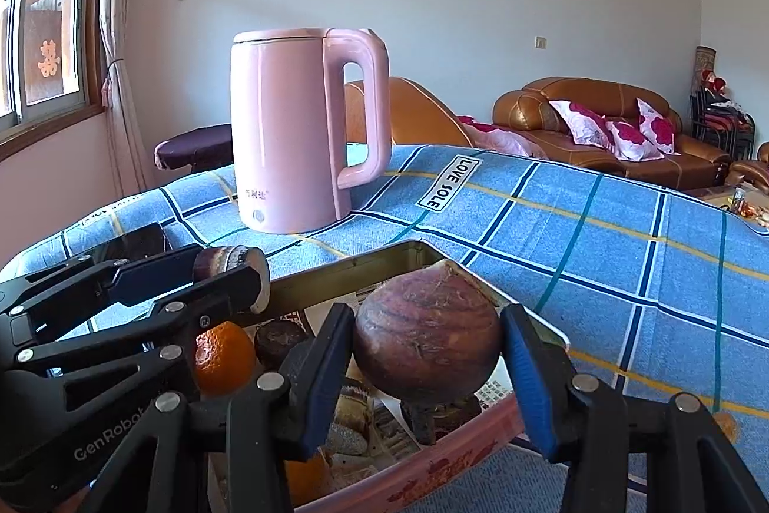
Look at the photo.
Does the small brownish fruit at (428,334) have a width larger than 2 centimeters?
yep

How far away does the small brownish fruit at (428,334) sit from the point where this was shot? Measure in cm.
10.2 centimeters

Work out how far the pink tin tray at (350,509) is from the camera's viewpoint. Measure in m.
0.101 meters

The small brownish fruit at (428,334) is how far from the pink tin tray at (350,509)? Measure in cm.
8.1 centimeters

